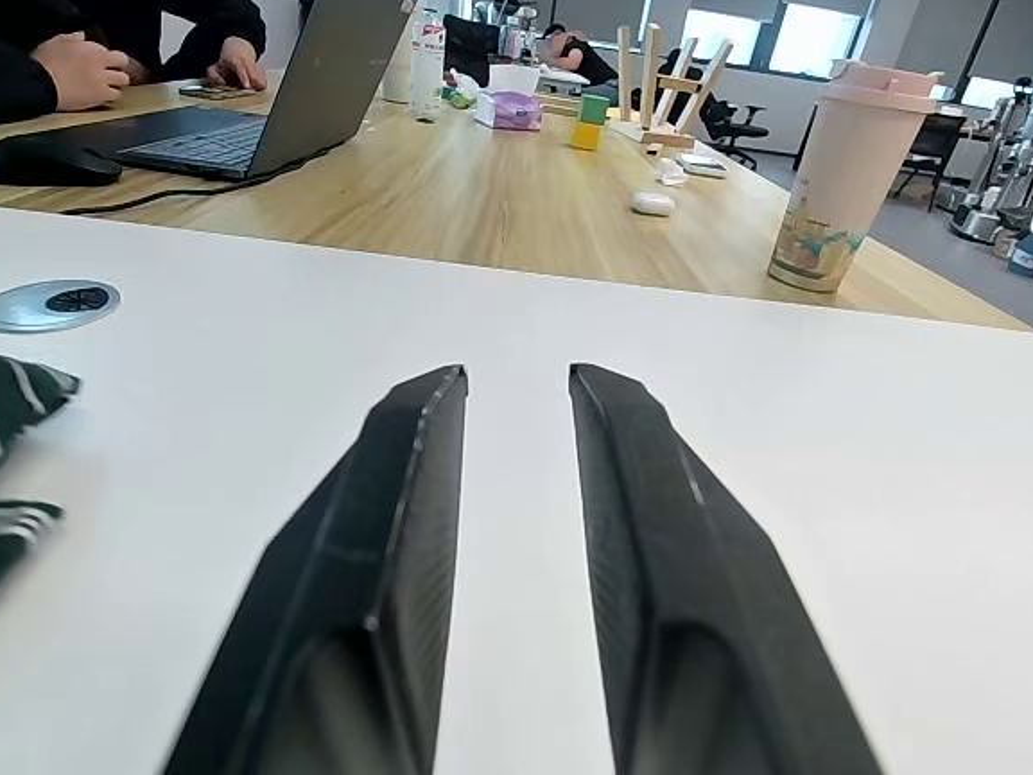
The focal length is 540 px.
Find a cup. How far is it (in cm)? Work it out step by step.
Location: (847, 174)
Edges: (803, 153), (888, 190)
Size in pixels = √((888 - 803)² + (190 - 153)²) = 93 px
Physical size ≈ 7.1 cm
Distance from the camera = focal length × physical size / size in pixels = 540 × 7.1 / 93 = 41.2 cm
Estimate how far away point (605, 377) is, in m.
0.086
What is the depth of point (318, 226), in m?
0.476
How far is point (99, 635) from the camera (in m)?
0.153
